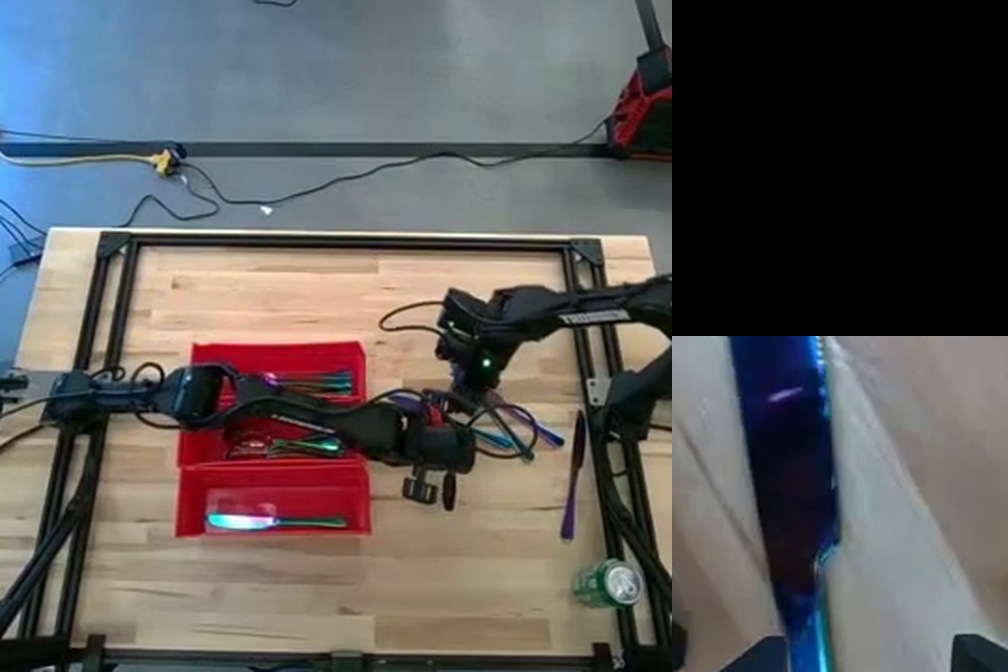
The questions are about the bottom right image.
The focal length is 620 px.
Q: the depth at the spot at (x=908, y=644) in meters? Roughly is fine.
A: 0.13 m
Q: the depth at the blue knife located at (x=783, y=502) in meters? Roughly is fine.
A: 0.13 m
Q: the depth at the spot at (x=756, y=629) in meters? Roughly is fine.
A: 0.14 m
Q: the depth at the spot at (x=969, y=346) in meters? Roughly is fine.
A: 0.11 m
